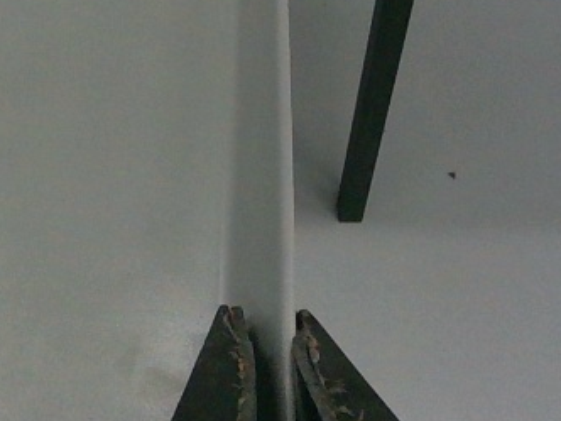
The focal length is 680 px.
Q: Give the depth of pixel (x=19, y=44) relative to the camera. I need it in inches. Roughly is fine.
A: Approx. 5 in.
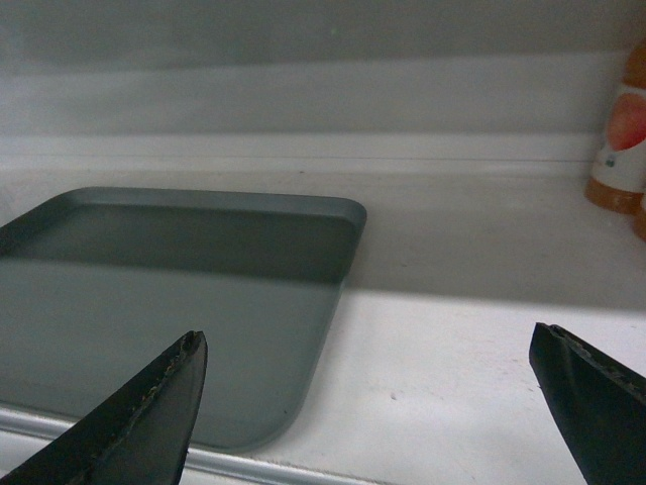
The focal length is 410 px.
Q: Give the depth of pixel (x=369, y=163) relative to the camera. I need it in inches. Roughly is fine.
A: Approx. 19 in.
